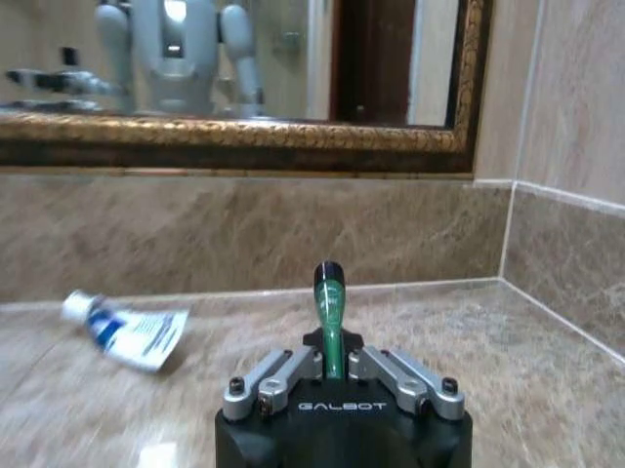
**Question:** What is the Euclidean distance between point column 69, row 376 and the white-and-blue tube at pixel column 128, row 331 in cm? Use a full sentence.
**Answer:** The vector from point column 69, row 376 to the white-and-blue tube at pixel column 128, row 331 has a length of 5.7 cm.

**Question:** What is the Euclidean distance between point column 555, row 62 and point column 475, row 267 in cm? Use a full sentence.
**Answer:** The vector from point column 555, row 62 to point column 475, row 267 has a length of 24.7 cm.

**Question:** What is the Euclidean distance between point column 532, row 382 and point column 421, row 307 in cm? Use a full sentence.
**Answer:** The vector from point column 532, row 382 to point column 421, row 307 has a length of 14.4 cm.

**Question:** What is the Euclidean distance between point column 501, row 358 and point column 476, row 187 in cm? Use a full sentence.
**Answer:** The vector from point column 501, row 358 to point column 476, row 187 has a length of 21.3 cm.

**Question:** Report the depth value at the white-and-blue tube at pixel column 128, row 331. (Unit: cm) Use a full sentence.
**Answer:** The distance between the camera and the white-and-blue tube at pixel column 128, row 331 comes out to 33.8 cm.

